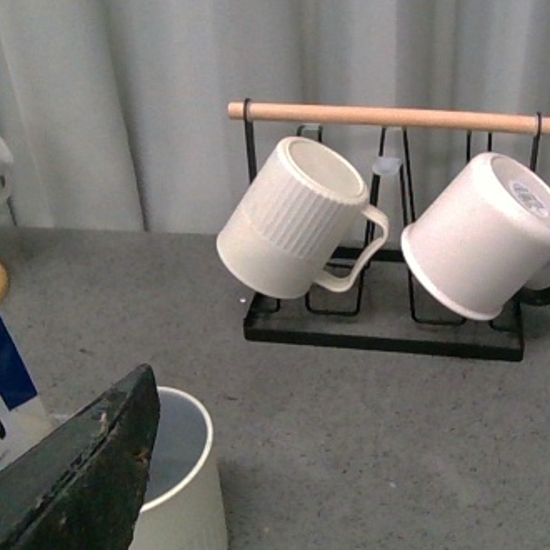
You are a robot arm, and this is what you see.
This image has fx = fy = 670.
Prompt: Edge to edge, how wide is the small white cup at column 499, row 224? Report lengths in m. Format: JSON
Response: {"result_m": 0.115}

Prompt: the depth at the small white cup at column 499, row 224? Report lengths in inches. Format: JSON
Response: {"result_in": 16.9}

